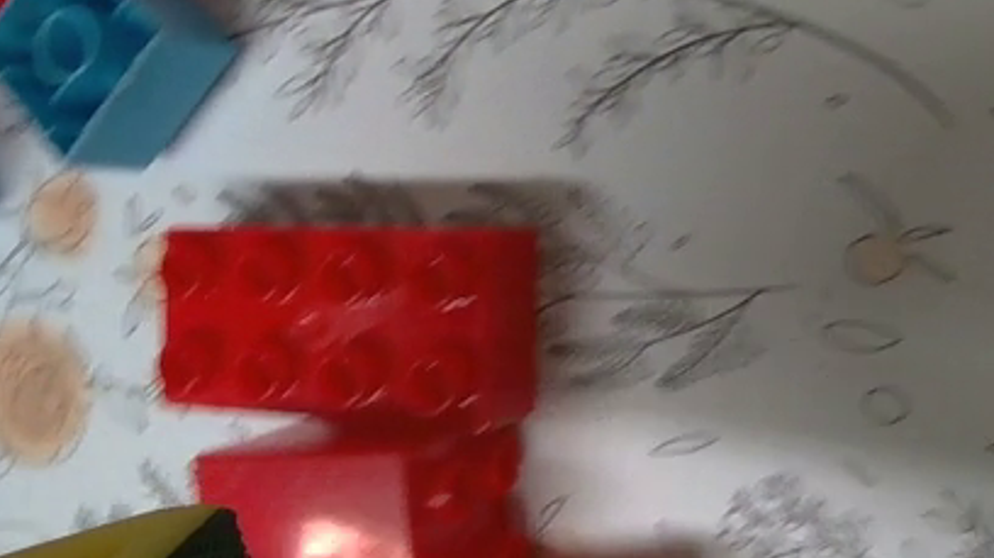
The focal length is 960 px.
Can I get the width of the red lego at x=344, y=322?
0.030 m
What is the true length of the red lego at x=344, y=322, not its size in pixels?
0.064 m
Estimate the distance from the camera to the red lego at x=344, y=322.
0.153 m
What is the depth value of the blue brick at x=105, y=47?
0.170 m
